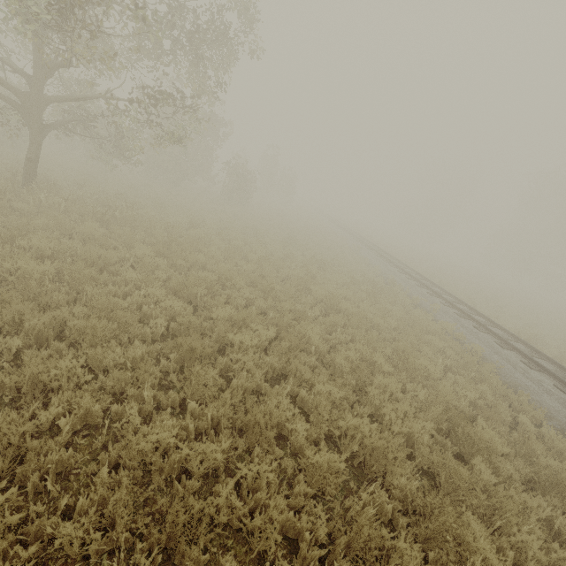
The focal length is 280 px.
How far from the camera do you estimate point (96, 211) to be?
970 cm

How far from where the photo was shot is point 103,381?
4383 millimetres

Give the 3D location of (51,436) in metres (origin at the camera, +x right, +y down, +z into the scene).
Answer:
(-2.88, 1.91, 3.52)

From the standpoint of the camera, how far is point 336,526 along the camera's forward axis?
3389 mm

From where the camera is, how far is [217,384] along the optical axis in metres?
5.16

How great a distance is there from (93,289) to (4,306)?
5.93 ft

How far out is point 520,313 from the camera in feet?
70.8

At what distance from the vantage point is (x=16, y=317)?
4.45 meters

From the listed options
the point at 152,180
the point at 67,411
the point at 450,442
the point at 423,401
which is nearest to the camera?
the point at 67,411

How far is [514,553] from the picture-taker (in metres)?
3.95

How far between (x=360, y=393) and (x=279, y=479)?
2.92 meters

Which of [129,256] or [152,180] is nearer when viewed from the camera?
[129,256]

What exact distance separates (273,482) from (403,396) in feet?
13.7

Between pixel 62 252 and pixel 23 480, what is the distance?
5607mm

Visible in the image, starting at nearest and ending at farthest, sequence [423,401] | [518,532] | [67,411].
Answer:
[67,411] < [518,532] < [423,401]

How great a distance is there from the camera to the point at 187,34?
10.5 m

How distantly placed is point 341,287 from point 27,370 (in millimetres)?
10650

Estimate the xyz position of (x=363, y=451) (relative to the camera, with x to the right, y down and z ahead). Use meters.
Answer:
(1.31, 2.73, 4.59)

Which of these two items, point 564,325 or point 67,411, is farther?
point 564,325

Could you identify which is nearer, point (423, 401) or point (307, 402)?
point (307, 402)
